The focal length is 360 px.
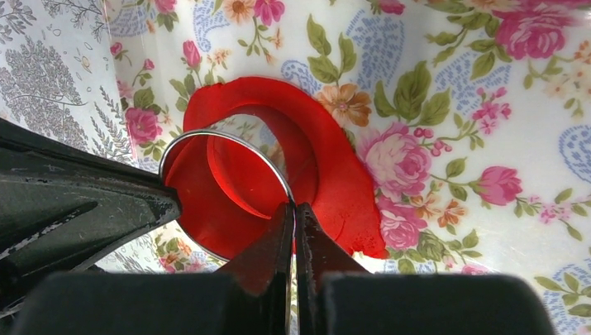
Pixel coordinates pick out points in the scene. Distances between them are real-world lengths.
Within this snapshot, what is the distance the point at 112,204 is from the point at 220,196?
0.178 feet

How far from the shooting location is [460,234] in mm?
145

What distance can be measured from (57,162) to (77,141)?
0.20 metres

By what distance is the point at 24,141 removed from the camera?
0.456 ft

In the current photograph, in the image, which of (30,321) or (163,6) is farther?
(163,6)

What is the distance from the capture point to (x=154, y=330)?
3.1 cm

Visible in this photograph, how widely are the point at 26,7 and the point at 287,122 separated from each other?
237 millimetres

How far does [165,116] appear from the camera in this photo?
220 millimetres

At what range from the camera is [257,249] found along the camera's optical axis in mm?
94

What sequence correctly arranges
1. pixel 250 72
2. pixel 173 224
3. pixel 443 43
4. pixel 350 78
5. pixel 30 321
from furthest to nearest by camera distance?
pixel 173 224 > pixel 250 72 > pixel 350 78 > pixel 443 43 > pixel 30 321

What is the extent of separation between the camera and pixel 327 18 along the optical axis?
13.8cm

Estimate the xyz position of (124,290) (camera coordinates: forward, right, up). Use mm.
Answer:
(33, -16, -12)

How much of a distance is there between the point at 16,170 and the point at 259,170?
9.7 cm

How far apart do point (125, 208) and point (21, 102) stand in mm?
276

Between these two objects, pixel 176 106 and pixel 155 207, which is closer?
pixel 155 207

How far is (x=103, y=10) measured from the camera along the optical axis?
0.21 m

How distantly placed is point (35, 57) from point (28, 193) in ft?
0.69

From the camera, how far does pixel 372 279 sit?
3.4 cm

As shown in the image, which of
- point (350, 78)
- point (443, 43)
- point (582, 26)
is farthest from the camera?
point (350, 78)

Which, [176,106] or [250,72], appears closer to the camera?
[250,72]

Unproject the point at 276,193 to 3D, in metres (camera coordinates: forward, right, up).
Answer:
(0.180, -0.010, -0.013)

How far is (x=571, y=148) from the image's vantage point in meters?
0.11

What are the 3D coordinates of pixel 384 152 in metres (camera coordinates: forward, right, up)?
(0.149, 0.037, 0.006)
